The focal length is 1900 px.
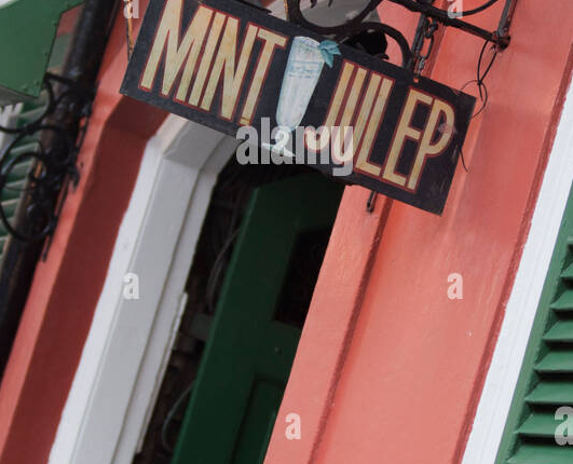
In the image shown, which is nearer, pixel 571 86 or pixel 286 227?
pixel 571 86

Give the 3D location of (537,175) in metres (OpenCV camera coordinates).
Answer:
(0.64, -0.14, 4.81)

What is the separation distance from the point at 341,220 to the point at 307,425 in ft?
2.09

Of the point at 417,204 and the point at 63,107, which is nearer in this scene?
the point at 417,204

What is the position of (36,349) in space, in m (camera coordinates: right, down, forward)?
(-0.98, 0.46, 7.42)

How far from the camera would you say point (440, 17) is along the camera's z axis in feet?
15.9

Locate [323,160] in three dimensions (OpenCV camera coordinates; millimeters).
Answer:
(88, -173, 4568)

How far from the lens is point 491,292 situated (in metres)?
4.82

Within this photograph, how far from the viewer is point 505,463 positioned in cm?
458

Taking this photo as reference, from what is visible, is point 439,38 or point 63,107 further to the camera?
point 63,107

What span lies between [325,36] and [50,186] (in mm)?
3129

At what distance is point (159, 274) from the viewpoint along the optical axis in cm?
744

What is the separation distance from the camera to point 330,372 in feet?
17.5

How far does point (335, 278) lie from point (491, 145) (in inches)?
28.7

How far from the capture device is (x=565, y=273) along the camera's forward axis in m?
4.61

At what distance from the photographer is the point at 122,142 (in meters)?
7.49

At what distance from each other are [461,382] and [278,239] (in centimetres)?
282

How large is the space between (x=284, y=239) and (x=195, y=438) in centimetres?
86

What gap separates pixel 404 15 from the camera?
18.7ft

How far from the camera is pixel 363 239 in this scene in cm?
545

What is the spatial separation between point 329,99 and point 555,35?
721mm
